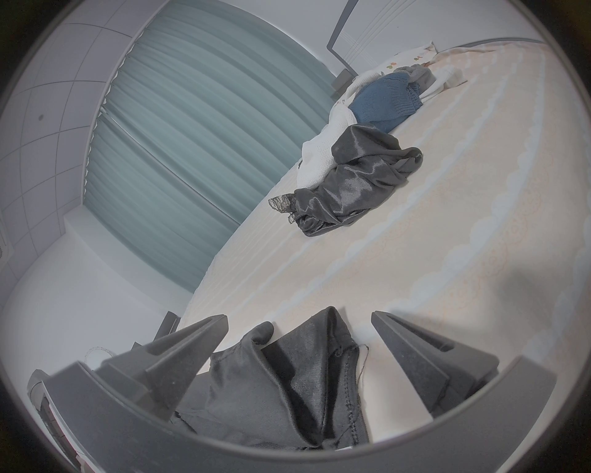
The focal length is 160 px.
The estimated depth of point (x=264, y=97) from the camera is 1070 millimeters.
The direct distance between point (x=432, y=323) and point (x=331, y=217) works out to 159 millimeters.
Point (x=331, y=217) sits 204 millimeters from the camera.
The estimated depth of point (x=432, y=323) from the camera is 70 millimeters.
